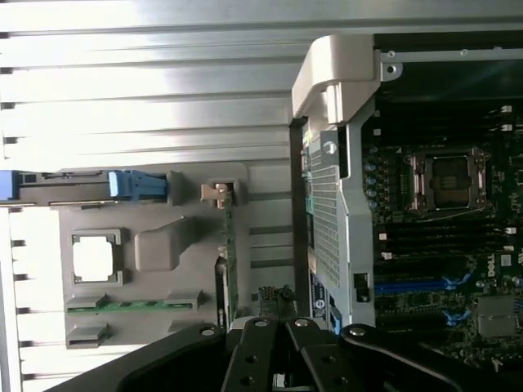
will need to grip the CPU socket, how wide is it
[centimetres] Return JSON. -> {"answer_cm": 8.6}
